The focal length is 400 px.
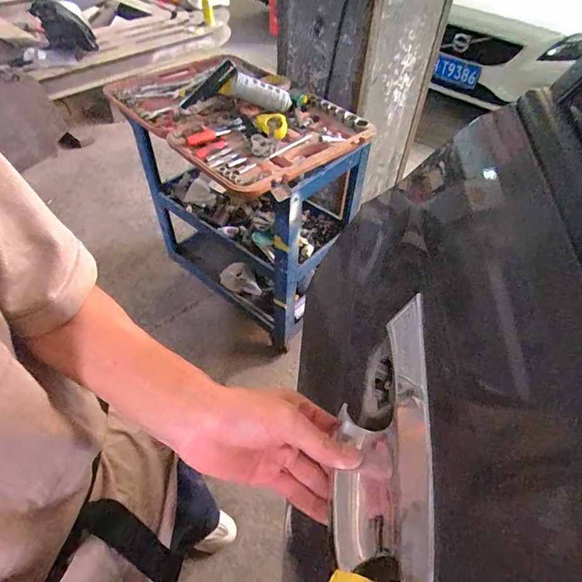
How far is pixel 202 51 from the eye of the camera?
7.883ft

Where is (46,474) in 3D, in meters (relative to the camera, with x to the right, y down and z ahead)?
(-0.181, 0.135, 0.293)

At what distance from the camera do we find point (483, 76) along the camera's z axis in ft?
7.330

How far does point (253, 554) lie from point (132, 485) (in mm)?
953

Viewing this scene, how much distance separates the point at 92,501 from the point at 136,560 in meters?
0.094

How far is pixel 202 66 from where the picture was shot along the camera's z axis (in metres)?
1.376

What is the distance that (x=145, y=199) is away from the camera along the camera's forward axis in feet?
7.278

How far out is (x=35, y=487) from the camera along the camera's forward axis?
292 millimetres

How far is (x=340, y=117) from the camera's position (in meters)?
1.108

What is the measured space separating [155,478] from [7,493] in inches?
8.35

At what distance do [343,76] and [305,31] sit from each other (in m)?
0.170

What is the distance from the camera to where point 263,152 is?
98.6cm

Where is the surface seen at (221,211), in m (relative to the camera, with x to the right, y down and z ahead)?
(-0.250, -0.284, 1.421)

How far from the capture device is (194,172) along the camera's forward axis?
1.483m

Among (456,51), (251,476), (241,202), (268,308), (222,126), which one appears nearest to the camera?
(251,476)

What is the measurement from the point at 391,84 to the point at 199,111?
23.15 inches

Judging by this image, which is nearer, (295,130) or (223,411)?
(223,411)

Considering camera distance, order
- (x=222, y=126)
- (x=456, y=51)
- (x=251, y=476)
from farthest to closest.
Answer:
(x=456, y=51) > (x=222, y=126) > (x=251, y=476)

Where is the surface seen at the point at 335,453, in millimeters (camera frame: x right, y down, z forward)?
(33, 119, 291)

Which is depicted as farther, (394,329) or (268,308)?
(268,308)

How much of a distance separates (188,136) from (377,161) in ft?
2.421

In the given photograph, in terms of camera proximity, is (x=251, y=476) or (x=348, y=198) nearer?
(x=251, y=476)

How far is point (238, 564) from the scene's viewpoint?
116.3 cm
